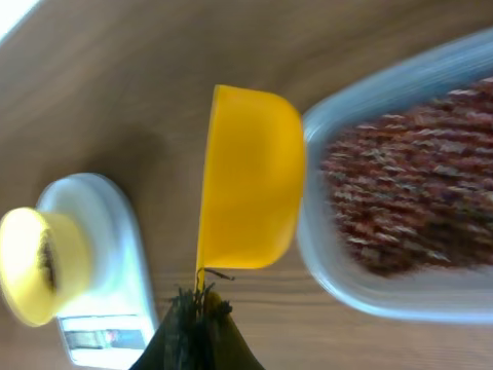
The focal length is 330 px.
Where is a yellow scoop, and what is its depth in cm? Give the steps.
Pixel: (253, 184)
Edge pixels: (245, 267), (262, 92)
Size in the image = √((262 - 245)² + (267 - 92)²) = 176 px
Real size ≈ 6.3 cm
Depth = focal length · real size / size in the image = 330 · 6.3 / 176 = 11.8 cm
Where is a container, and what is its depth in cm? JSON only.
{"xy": [484, 296], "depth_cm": 14.6}
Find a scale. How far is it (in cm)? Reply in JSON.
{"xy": [105, 317], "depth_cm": 36.3}
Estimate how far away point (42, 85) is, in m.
0.457
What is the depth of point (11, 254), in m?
0.374
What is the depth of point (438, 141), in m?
0.174
